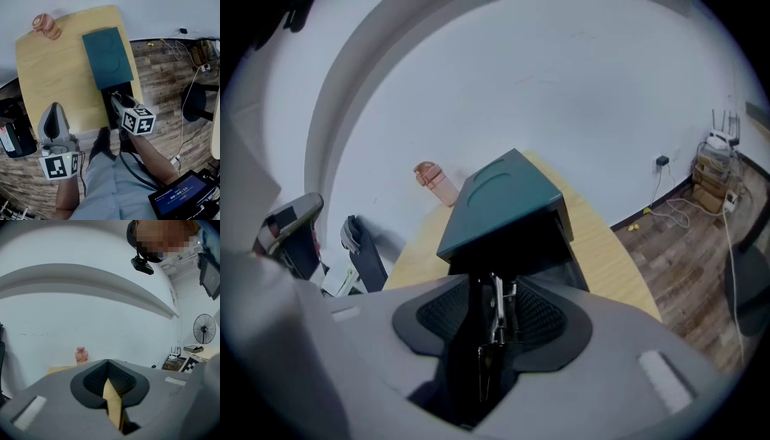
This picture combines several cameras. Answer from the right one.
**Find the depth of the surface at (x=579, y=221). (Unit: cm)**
Approx. 15.0 cm

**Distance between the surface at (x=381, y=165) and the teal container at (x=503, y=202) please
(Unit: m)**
Approx. 0.706 m

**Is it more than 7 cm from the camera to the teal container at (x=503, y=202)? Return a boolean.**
True

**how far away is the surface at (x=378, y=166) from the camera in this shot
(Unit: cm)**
Approx. 48.9 cm

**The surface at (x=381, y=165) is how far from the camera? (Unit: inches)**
Approx. 19.3 in

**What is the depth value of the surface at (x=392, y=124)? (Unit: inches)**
Approx. 15.2 in

